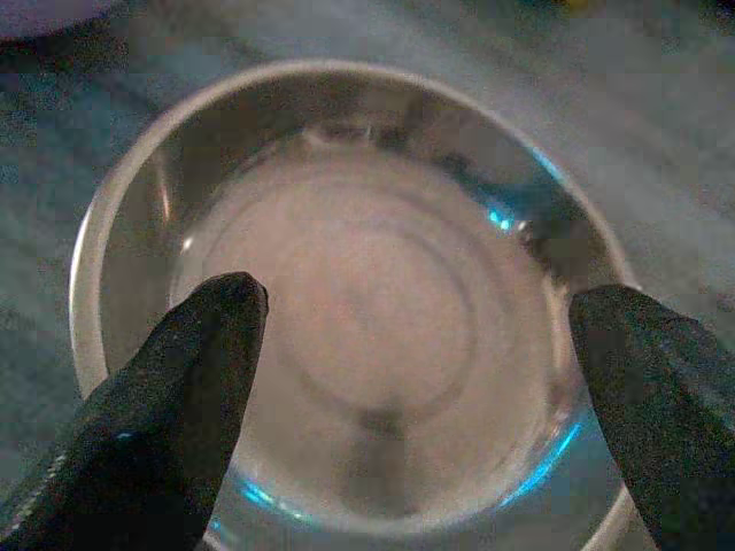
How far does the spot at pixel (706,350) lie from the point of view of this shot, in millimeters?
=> 68 mm
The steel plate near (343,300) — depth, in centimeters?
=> 14.9 cm
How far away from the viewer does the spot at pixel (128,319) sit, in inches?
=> 4.4 in
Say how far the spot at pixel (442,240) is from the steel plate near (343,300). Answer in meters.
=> 0.044 m
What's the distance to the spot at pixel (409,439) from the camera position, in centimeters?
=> 14.0 cm
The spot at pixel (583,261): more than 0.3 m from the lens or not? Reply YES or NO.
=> NO
